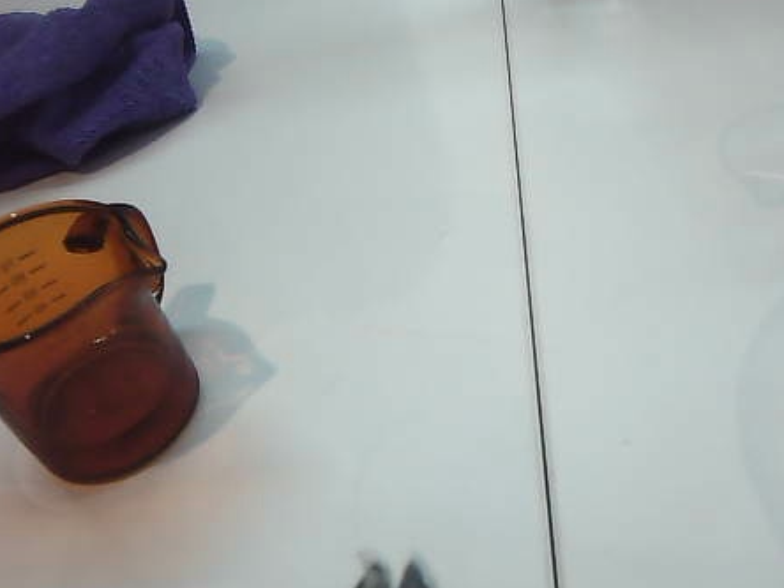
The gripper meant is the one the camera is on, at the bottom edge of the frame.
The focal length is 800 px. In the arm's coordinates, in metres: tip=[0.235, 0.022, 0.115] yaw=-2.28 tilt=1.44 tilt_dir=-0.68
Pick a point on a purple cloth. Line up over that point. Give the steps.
Purple cloth: pixel (13, 105)
Spot straight below the gripper: below the picture
Error right in the picture ≈ -0.199 m
Error up in the picture ≈ 0.249 m
Picture right, in the arm's axes = (cos(yaw), sin(yaw)) = (cos(-2.28), sin(-2.28)) = (-0.651, -0.759)
Picture up, in the arm's axes = (-sin(yaw), cos(yaw)) = (0.759, -0.651)
Move = error right * picture right + error up * picture up = -0.199 * (-0.651, -0.759) + 0.249 * (0.759, -0.651) = (0.319, -0.011) m
Goal = tip + move = (0.235, 0.022) + (0.319, -0.011) = (0.554, 0.011) m
Length of the move = sqrt(0.319^2 + (-0.011)^2) = 0.319 m
Already lined up (within 0.02 m)? 0.319 >= 0.02, so no
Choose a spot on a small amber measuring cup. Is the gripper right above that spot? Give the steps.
Small amber measuring cup: pixel (41, 304)
Spot straight below the gripper: below the picture
Error right in the picture ≈ -0.132 m
Error up in the picture ≈ 0.124 m
Picture right, in the arm's axes = (cos(yaw), sin(yaw)) = (cos(-2.28), sin(-2.28)) = (-0.651, -0.759)
Picture up, in the arm's axes = (-sin(yaw), cos(yaw)) = (0.759, -0.651)
Move = error right * picture right + error up * picture up = -0.132 * (-0.651, -0.759) + 0.124 * (0.759, -0.651) = (0.180, 0.019) m
Goal = tip + move = (0.235, 0.022) + (0.180, 0.019) = (0.415, 0.041) m
Length of the move = sqrt(0.180^2 + 0.019^2) = 0.181 m
Lined up (within 0.02 m)? 0.181 >= 0.02, so no
